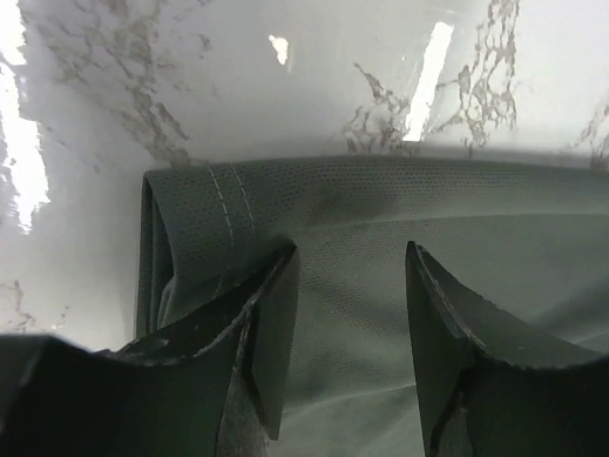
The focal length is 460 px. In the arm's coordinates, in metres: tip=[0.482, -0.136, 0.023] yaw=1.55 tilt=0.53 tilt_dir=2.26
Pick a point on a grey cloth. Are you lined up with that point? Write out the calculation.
Grey cloth: at (603, 260)
Going straight down, the gripper lands at: (340, 243)
Error right in the image ≈ 0.142 m
Error up in the image ≈ -0.053 m
Image right, in the arm's axes = (cos(yaw), sin(yaw)) = (cos(1.55), sin(1.55)) = (0.021, 1.000)
Image up, in the arm's axes = (-sin(yaw), cos(yaw)) = (-1.000, 0.021)
Move = error right × image right + error up × image up = 0.142 × (0.021, 1.000) + (-0.053) × (-1.000, 0.021) = (0.056, 0.141) m
New position = tip + move = (0.482, -0.136) + (0.056, 0.141) = (0.538, 0.005) m
Length of the move = √(0.056² + 0.141²) = 0.152 m
Lined up (within 0.02 m)? 0.152 ≥ 0.02, so no
